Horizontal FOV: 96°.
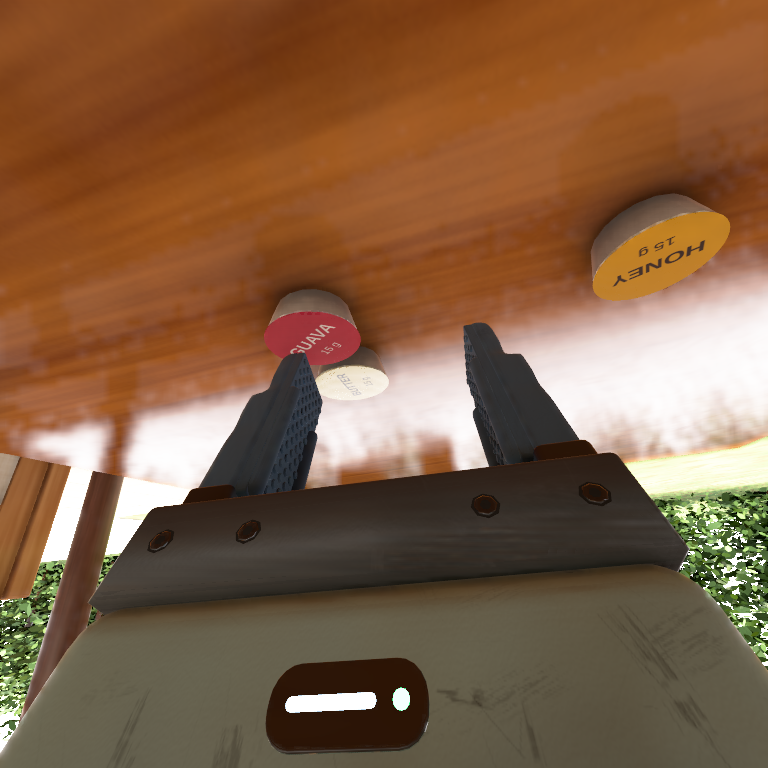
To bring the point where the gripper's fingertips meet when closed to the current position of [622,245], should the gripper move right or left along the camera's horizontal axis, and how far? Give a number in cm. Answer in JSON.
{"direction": "right", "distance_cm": 8.6}

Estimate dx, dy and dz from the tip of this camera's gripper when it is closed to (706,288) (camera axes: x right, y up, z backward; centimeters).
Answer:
(16.9, 4.3, -2.9)

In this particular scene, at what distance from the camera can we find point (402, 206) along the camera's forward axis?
124 millimetres

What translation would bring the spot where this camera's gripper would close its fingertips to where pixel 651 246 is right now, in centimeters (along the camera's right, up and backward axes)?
(9.8, 4.3, 2.5)

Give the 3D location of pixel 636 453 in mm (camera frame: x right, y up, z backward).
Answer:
(397, -109, -541)

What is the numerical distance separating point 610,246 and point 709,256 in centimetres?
4.2

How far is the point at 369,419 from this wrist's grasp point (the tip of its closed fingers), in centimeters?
16.3

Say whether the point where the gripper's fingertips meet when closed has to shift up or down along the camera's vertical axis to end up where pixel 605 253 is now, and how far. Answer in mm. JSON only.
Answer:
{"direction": "up", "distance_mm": 43}

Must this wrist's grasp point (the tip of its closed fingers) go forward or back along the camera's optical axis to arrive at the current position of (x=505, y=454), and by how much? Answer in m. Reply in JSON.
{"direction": "back", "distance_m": 0.070}

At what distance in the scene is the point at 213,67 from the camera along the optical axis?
0.086 meters

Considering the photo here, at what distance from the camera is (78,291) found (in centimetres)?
14.7

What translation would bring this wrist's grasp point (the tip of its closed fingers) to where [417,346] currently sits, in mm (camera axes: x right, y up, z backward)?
(19, 15, -55)

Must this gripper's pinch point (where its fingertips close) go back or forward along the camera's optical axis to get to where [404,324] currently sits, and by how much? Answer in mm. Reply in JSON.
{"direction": "forward", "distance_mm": 34}

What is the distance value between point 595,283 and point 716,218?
1.56 inches

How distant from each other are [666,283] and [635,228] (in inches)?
1.59

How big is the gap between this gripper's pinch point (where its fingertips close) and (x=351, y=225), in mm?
59

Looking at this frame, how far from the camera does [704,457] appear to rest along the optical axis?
494.6 cm

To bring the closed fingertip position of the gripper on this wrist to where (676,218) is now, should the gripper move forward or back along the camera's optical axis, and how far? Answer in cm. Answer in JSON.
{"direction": "back", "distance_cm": 3.5}

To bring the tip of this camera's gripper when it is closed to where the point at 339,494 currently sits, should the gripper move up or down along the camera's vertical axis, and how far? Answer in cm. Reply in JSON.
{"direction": "down", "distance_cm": 2.9}

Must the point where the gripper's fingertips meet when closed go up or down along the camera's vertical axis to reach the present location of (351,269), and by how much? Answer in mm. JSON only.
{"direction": "up", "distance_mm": 42}
